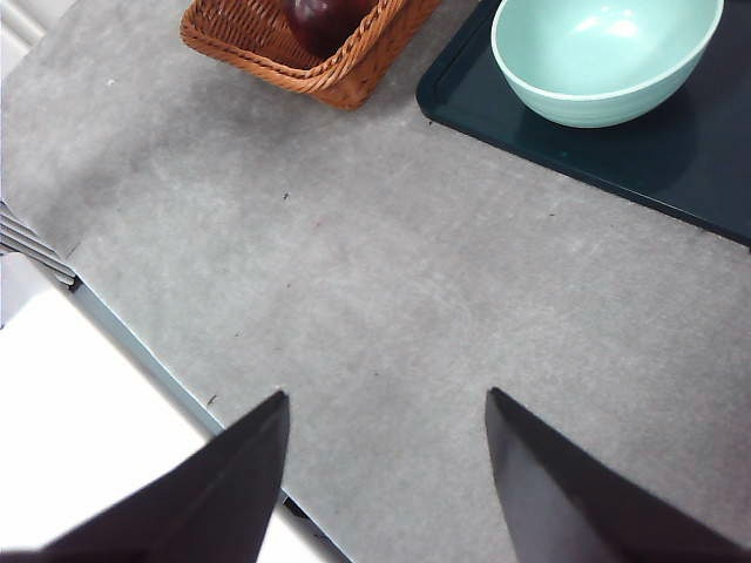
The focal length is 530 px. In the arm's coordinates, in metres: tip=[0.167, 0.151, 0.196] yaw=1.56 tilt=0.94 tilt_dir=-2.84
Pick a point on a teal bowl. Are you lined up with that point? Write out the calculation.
Teal bowl: at (590, 63)
Spot straight below the gripper: (520, 496)
Gap right in the image ≈ 0.079 m
Gap up in the image ≈ 0.263 m
Image right, in the arm's axes = (cos(yaw), sin(yaw)) = (cos(1.56), sin(1.56)) = (0.011, 1.000)
Image up, in the arm's axes = (-sin(yaw), cos(yaw)) = (-1.000, 0.011)
Move = gap right × image right + gap up × image up = 0.079 × (0.011, 1.000) + 0.263 × (-1.000, 0.011) = (-0.262, 0.082) m
New position = tip + move = (0.167, 0.151) + (-0.262, 0.082) = (-0.095, 0.233) m
Distance to move = √((-0.262)² + 0.082²) = 0.275 m
Lined up (within 0.02 m)? 0.275 ≥ 0.02, so no
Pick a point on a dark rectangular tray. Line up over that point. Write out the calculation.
Dark rectangular tray: at (678, 158)
Spot straight below the gripper: (520, 496)
Gap right in the image ≈ 0.112 m
Gap up in the image ≈ 0.176 m
Image right, in the arm's axes = (cos(yaw), sin(yaw)) = (cos(1.56), sin(1.56)) = (0.011, 1.000)
Image up, in the arm's axes = (-sin(yaw), cos(yaw)) = (-1.000, 0.011)
Move = gap right × image right + gap up × image up = 0.112 × (0.011, 1.000) + 0.176 × (-1.000, 0.011) = (-0.175, 0.114) m
New position = tip + move = (0.167, 0.151) + (-0.175, 0.114) = (-0.008, 0.265) m
Distance to move = √((-0.175)² + 0.114²) = 0.209 m
Lined up before the move (within 0.02 m)? 0.209 ≥ 0.02, so no
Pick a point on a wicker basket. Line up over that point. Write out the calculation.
Wicker basket: at (247, 34)
Spot straight below the gripper: (520, 496)
Gap right in the image ≈ -0.185 m
Gap up in the image ≈ 0.382 m
Image right, in the arm's axes = (cos(yaw), sin(yaw)) = (cos(1.56), sin(1.56)) = (0.011, 1.000)
Image up, in the arm's axes = (-sin(yaw), cos(yaw)) = (-1.000, 0.011)
Move = gap right × image right + gap up × image up = -0.185 × (0.011, 1.000) + 0.382 × (-1.000, 0.011) = (-0.384, -0.181) m
New position = tip + move = (0.167, 0.151) + (-0.384, -0.181) = (-0.217, -0.030) m
Distance to move = √((-0.384)² + (-0.181)²) = 0.425 m
Lined up before the move (within 0.02 m)? 0.425 ≥ 0.02, so no
